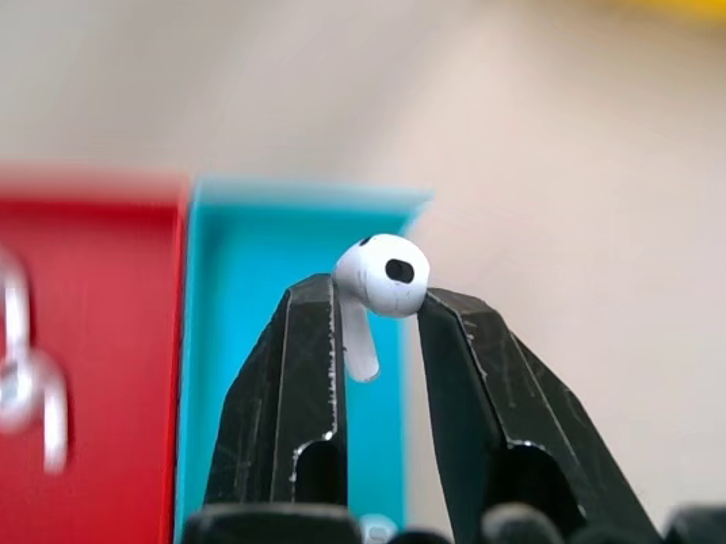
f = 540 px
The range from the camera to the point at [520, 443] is 6.2 cm.
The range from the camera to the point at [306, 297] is 8.4 cm.
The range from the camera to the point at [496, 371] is 7.0 cm.
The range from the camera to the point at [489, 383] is 6.8 cm.
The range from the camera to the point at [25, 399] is 15.8 cm.
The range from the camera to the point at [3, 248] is 16.2 cm.
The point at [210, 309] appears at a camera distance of 17.2 cm.
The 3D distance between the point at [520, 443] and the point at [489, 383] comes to 0.9 cm.
